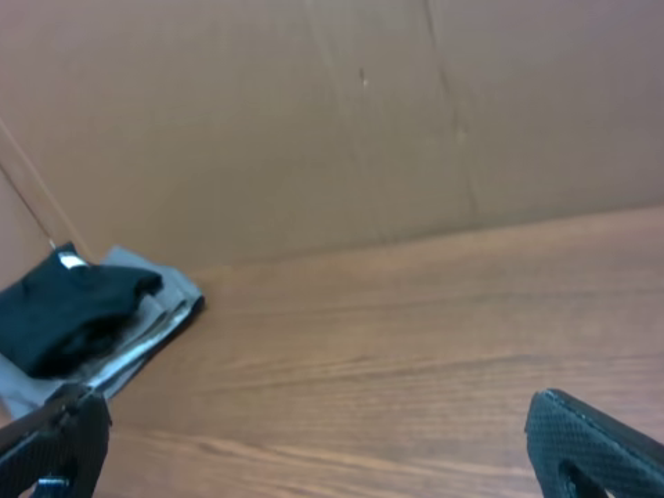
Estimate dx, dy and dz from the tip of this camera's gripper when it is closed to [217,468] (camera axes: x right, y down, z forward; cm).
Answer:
(-10.4, 17.2, 32.3)

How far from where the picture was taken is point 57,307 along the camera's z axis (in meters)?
0.59

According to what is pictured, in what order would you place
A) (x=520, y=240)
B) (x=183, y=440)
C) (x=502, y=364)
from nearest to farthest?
(x=502, y=364) < (x=183, y=440) < (x=520, y=240)

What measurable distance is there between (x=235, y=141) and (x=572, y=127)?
0.47 metres

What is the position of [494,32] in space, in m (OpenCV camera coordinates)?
(0.190, -0.253, 0.527)

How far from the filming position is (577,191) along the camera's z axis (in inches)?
23.22

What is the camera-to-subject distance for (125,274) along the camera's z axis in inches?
26.33

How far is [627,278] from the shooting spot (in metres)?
0.46

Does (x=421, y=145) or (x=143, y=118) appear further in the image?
(x=143, y=118)

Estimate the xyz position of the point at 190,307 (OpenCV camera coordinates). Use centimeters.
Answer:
(-21.5, 8.9, 67.3)

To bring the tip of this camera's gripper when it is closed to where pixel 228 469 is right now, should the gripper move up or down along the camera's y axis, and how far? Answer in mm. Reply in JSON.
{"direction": "down", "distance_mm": 170}

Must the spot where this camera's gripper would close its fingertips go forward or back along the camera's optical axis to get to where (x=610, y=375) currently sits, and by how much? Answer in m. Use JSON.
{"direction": "forward", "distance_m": 0.276}

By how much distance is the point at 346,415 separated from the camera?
1.391 ft

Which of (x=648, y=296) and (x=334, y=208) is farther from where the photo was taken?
(x=334, y=208)

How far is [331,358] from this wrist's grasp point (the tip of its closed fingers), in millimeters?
420

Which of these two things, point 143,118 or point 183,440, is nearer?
point 183,440

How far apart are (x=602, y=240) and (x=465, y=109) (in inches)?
8.97

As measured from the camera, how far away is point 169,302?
2.160 feet

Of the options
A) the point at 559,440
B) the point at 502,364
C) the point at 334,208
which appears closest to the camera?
the point at 559,440

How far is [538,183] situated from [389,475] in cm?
42.7

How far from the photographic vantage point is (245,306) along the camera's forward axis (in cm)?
68.0

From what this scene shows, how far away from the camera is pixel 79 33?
26.66 inches

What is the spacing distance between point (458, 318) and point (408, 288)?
9.6cm

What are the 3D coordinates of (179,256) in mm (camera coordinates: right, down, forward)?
(-303, 15, 879)

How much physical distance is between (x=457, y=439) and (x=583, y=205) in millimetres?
387

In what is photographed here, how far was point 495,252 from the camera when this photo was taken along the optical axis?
0.58 metres

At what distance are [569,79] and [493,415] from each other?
1.303 ft
